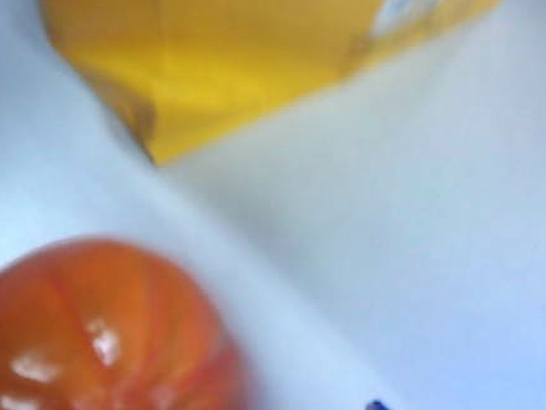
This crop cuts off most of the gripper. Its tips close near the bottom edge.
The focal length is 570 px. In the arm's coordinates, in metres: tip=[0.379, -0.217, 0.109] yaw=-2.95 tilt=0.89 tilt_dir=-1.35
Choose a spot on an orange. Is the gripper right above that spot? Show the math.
Orange: at (81, 367)
Where the gripper would land: (153, 409)
Gap right in the image ≈ -0.014 m
Gap up in the image ≈ 0.007 m
Image right, in the arm's axes = (cos(yaw), sin(yaw)) = (cos(-2.95), sin(-2.95)) = (-0.982, -0.190)
Image up, in the arm's axes = (-sin(yaw), cos(yaw)) = (0.190, -0.982)
Move = gap right × image right + gap up × image up = -0.014 × (-0.982, -0.190) + 0.007 × (0.190, -0.982) = (0.015, -0.004) m
New position = tip + move = (0.379, -0.217) + (0.015, -0.004) = (0.394, -0.221) m
Distance to move = √(0.015² + (-0.004)²) = 0.016 m
Lined up (within 0.02 m)? 0.016 < 0.02, so yes
